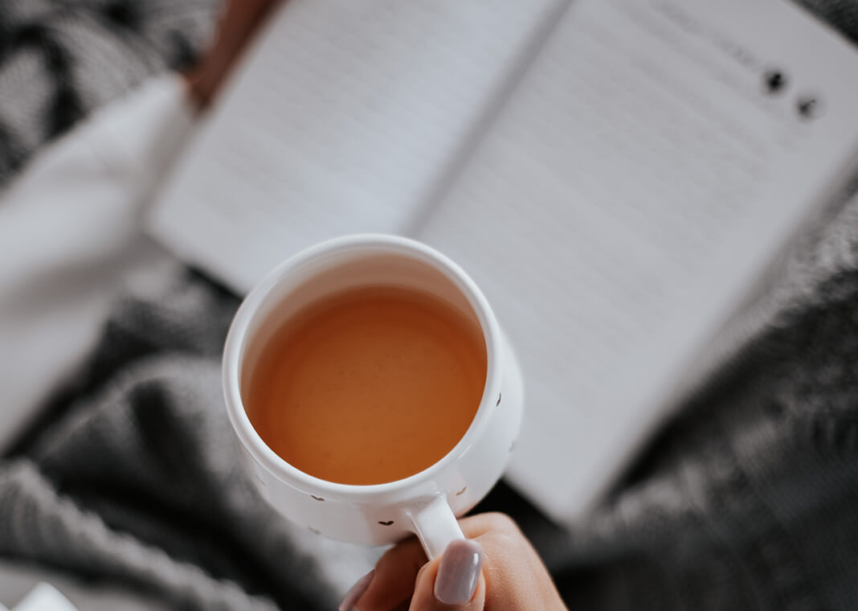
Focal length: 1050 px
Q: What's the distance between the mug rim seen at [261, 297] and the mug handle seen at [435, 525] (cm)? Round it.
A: around 9 centimeters
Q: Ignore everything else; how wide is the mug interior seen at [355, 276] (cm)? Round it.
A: around 8 centimeters
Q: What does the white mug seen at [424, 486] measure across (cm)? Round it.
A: around 9 centimeters
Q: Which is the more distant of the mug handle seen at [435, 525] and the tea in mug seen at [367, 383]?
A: the tea in mug
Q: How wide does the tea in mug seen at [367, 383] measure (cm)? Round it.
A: around 8 centimeters
